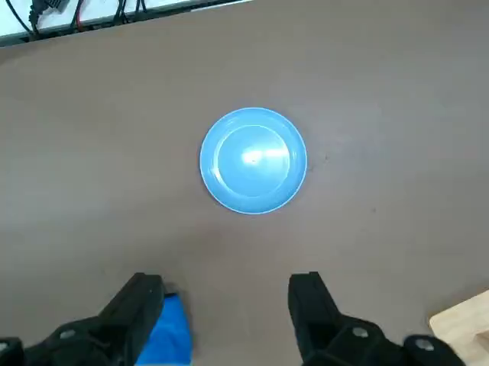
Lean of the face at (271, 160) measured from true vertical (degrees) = 89 deg
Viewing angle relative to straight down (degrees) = 3 deg
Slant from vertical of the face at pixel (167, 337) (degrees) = 73 deg
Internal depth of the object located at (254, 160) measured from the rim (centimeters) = 1.8 cm
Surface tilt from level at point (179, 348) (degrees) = 23 deg
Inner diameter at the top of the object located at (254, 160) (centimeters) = 18.6 cm
